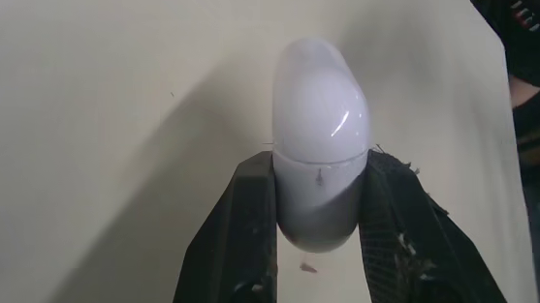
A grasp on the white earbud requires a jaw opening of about 1.9 centimeters.
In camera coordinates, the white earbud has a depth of 7.2 centimeters.
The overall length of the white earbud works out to 4.7 centimeters.
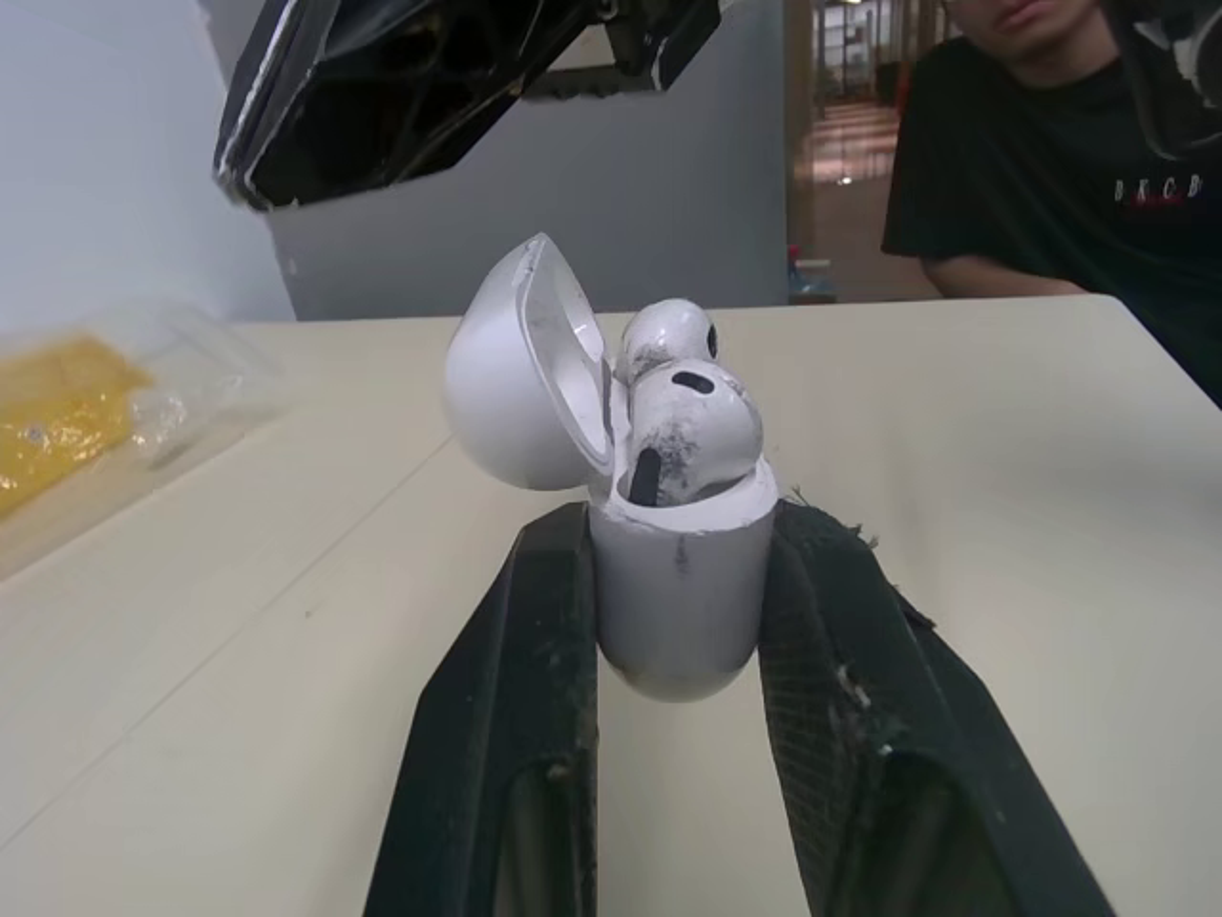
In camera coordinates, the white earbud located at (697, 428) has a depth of 7.6 centimeters.
